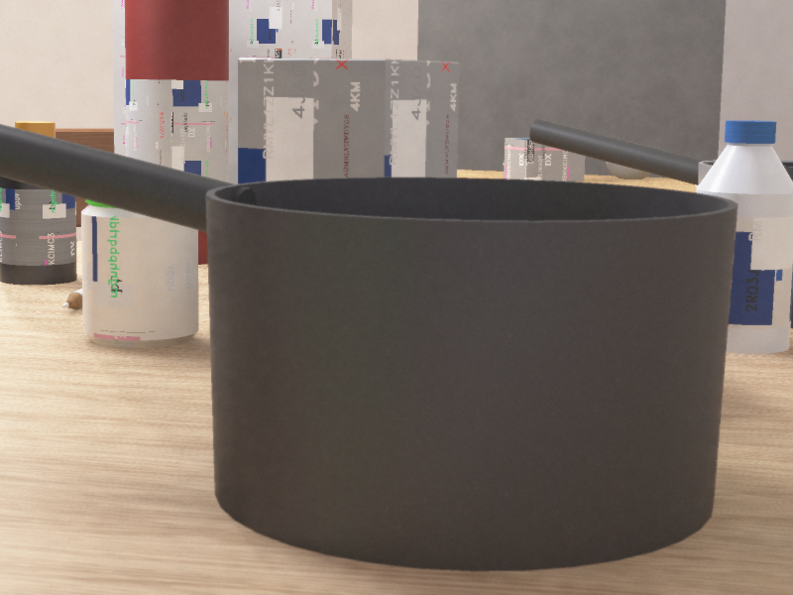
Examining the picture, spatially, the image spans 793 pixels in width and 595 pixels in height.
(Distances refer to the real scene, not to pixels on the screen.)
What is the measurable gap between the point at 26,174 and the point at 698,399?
0.969 ft

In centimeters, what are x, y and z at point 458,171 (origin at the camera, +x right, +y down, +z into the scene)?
(11.7, -23.9, 266.3)

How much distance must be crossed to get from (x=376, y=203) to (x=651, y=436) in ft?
0.664

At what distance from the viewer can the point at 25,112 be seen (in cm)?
415.9

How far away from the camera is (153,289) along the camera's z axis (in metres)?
0.815

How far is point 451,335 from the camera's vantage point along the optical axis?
1.463ft

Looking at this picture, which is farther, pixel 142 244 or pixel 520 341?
pixel 142 244

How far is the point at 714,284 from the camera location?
1.599ft

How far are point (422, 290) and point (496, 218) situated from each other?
196mm

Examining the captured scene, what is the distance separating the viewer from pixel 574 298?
448mm

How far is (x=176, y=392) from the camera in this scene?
71.3 centimetres

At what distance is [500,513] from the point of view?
45.6 cm

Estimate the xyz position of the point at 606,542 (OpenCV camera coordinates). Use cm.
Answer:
(7.0, 8.2, 46.9)

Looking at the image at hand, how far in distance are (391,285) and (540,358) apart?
2.09 inches

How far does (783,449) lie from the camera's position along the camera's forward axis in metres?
0.620

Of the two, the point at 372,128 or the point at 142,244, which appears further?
the point at 142,244

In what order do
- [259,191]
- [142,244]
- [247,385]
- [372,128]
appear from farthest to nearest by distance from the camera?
1. [142,244]
2. [372,128]
3. [259,191]
4. [247,385]
